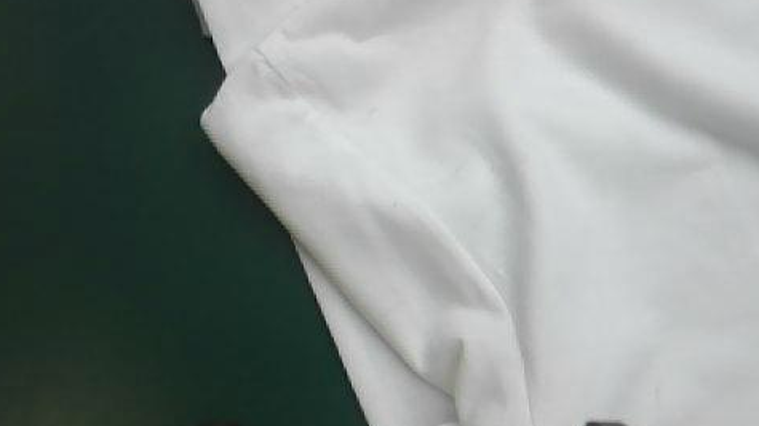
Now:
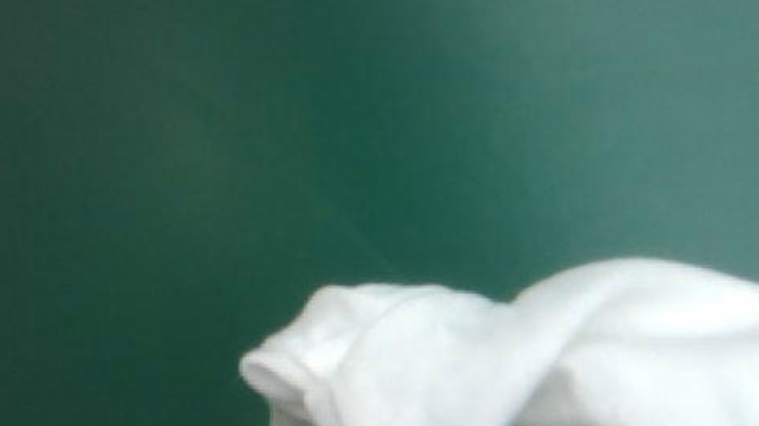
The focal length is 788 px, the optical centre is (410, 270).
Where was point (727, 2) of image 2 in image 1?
out of view
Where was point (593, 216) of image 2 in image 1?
out of view
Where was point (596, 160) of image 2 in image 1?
out of view
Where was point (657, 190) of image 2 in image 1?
out of view
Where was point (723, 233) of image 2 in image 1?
out of view
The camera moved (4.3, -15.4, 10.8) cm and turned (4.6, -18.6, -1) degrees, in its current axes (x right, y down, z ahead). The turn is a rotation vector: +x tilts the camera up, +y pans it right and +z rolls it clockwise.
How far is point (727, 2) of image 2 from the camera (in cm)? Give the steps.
Same point in image 1: out of view, so can't triangulate
Depth ~ 19.3 cm
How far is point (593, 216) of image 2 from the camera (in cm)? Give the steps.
Same point in image 1: out of view, so can't triangulate
Depth ~ 19.6 cm
